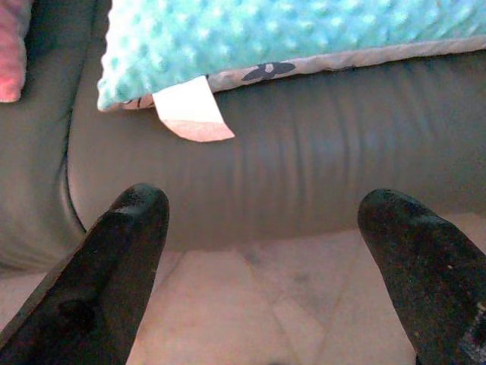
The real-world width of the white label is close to 45 millimeters.
